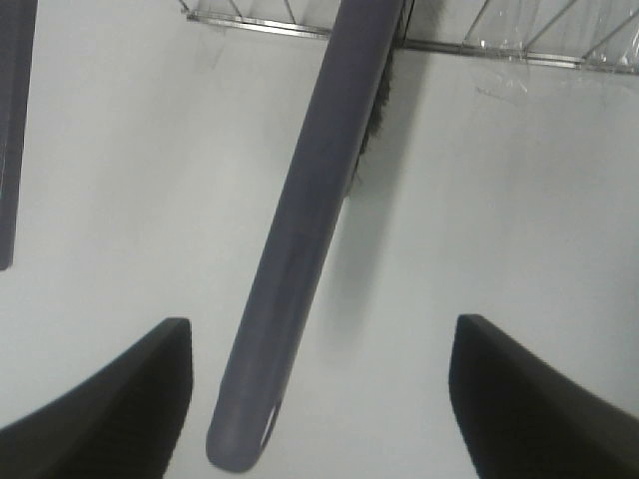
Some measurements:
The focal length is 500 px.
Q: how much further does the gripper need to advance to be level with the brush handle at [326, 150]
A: It's 0.110 meters.
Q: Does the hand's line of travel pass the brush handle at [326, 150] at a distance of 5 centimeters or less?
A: yes
